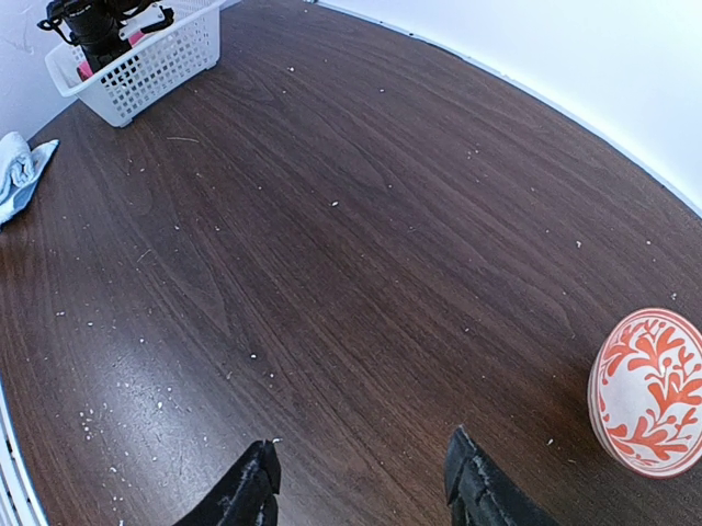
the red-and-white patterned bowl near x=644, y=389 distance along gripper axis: 0.092 m
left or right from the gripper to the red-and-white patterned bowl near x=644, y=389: right
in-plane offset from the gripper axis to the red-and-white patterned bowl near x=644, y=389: right 0.215 m and down 0.086 m
